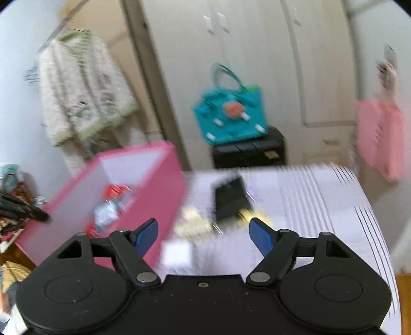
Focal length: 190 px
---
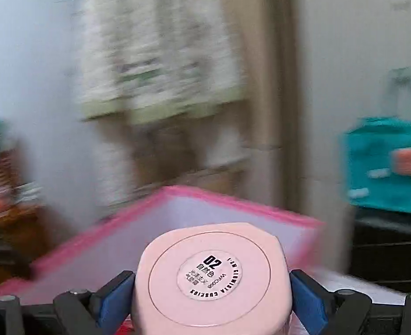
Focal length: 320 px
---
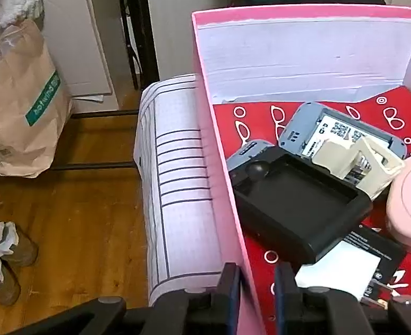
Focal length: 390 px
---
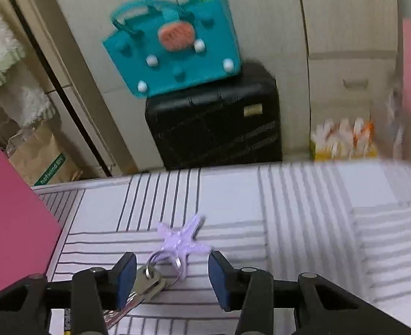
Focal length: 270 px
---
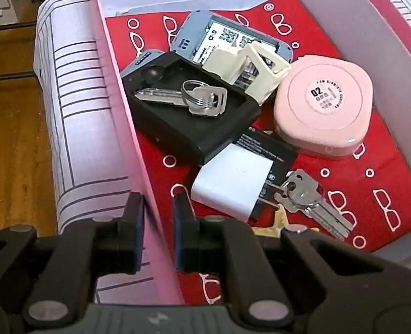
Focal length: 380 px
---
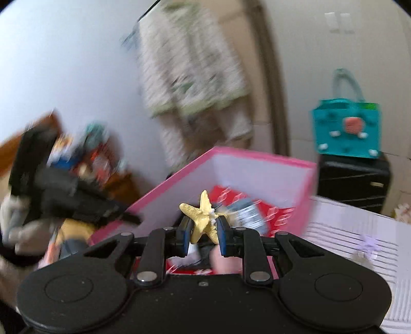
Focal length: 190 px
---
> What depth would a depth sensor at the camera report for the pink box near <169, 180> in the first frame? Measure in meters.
0.327
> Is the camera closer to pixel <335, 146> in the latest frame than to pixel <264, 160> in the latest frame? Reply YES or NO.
NO
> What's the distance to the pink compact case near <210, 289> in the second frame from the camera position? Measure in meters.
0.118
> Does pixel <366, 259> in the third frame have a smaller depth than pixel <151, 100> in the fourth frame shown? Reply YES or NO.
YES
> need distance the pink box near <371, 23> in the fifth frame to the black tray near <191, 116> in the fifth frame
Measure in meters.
0.159
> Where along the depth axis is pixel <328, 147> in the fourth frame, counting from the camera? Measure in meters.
0.910
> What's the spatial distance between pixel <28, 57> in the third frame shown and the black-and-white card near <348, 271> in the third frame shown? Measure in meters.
0.932
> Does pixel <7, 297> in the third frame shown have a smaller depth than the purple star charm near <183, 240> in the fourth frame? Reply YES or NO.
NO
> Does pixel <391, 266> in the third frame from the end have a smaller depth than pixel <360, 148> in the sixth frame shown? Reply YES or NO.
YES
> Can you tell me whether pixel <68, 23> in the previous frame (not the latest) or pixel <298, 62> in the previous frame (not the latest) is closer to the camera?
pixel <298, 62> in the previous frame (not the latest)
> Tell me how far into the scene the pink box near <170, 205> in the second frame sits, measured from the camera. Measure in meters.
0.439
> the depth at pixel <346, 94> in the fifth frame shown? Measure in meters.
0.257
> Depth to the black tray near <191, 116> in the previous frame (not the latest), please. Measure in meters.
0.242
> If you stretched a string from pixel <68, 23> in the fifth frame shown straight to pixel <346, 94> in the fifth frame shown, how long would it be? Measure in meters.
0.254
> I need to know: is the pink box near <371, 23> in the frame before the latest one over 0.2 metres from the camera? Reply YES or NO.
YES
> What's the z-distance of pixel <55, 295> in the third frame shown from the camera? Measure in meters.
0.935
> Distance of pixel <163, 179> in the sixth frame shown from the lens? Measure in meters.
1.683
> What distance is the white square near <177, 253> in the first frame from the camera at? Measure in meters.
0.245
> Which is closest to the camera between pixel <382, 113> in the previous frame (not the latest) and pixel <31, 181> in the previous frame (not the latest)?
pixel <382, 113> in the previous frame (not the latest)
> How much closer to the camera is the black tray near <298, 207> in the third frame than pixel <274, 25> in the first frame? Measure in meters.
0.411
